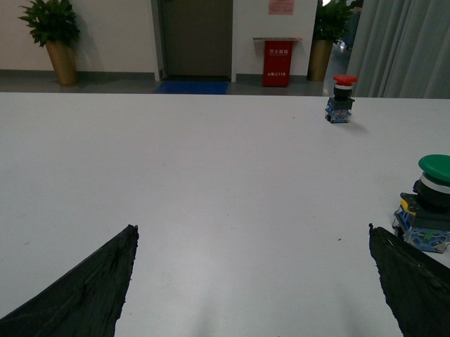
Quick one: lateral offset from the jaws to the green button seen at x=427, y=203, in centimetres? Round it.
Looks like 15 centimetres to the right.

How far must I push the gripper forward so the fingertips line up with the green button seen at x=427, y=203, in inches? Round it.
It's 4 inches.

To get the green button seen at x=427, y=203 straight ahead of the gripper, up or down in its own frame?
It's down in the gripper's frame.

